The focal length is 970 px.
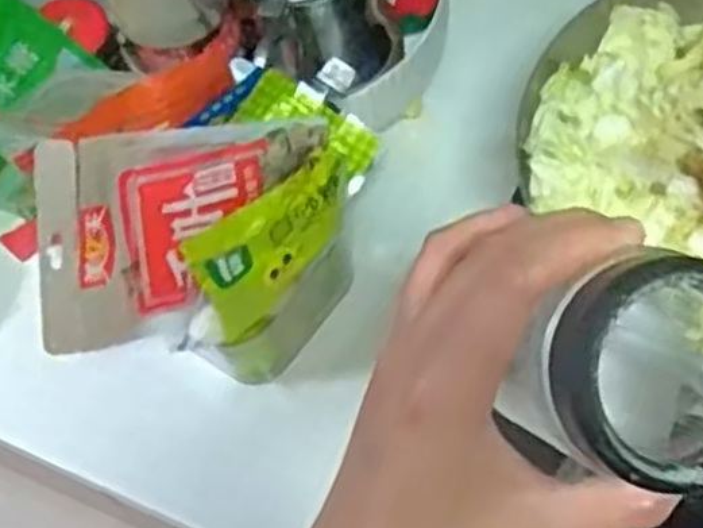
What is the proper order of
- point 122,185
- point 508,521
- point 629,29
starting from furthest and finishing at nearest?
1. point 629,29
2. point 122,185
3. point 508,521

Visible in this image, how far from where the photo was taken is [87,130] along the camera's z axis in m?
0.585

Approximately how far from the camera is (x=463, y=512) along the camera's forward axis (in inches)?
10.53

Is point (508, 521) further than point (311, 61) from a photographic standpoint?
No

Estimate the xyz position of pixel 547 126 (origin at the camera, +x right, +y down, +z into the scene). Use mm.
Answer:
(131, -92, 634)

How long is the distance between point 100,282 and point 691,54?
435 millimetres

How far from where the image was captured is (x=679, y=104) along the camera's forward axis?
2.136 feet

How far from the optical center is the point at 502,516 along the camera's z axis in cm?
26.8

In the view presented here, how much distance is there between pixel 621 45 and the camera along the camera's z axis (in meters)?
0.669

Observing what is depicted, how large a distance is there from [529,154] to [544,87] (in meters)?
0.059

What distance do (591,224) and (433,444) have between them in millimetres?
73

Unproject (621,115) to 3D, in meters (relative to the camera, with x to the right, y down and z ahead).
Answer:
(0.182, -0.100, 0.635)

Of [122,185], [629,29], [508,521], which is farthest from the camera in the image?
[629,29]

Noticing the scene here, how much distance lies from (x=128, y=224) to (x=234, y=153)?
0.080m

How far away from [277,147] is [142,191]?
0.094 metres

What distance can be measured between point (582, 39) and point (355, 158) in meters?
0.183

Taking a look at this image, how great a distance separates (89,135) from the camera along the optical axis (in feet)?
1.925

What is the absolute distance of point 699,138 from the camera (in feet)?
2.090

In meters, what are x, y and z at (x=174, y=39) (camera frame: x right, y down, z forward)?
(-0.130, -0.167, 0.726)

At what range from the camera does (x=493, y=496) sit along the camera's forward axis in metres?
0.266

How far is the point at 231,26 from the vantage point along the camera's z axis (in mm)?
730
